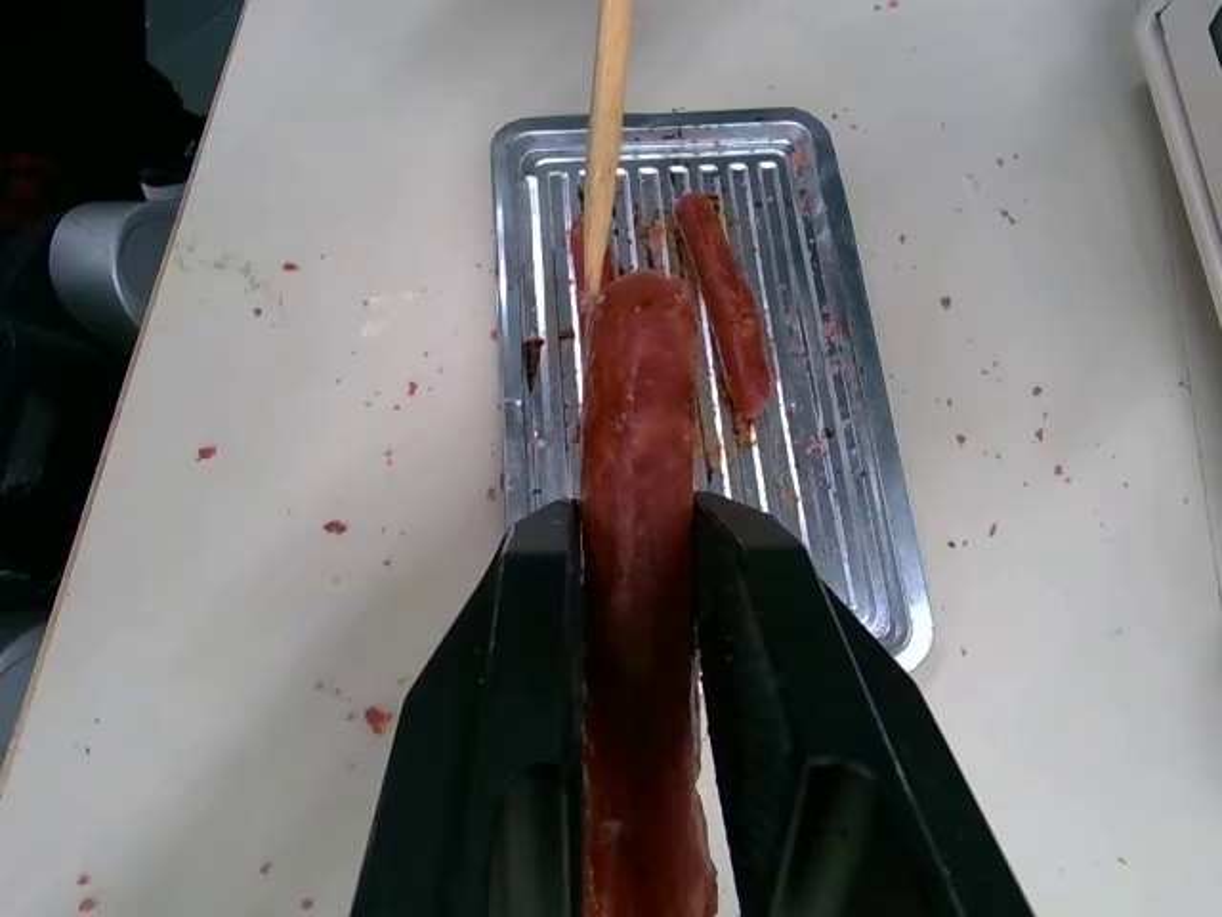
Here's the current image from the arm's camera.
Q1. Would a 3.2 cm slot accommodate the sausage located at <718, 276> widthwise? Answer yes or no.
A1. Yes

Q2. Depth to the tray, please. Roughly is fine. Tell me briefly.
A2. The tray sits 27 cm from the camera.

